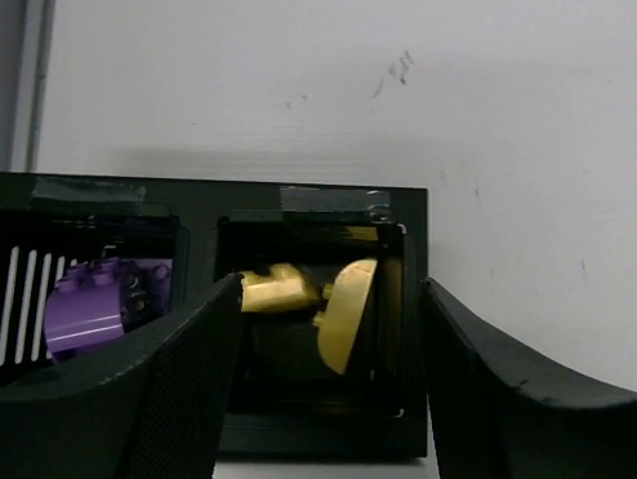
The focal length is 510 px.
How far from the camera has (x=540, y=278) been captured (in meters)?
0.33

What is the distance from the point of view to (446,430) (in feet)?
0.34

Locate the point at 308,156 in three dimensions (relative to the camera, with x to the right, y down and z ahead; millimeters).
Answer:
(-6, -57, 346)

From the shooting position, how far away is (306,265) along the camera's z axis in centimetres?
30.7

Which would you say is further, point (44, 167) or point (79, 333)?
point (44, 167)

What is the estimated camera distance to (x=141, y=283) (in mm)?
276

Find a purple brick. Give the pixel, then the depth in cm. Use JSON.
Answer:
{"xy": [99, 306], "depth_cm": 23.2}

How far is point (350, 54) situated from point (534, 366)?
12.37 inches

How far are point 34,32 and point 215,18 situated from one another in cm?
14.0

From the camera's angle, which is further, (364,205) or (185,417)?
(364,205)

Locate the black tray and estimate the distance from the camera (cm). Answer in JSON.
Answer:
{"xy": [197, 189], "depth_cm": 21.0}

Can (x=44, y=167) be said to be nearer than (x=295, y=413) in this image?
No

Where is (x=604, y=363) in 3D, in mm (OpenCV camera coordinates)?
(188, 82, 322)

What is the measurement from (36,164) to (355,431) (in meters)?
0.29

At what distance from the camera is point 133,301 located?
255 millimetres

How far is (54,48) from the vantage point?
0.36m

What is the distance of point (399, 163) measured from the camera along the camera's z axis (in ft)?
1.13

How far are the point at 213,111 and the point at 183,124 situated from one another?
0.02m

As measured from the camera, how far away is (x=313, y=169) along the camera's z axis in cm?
34.4
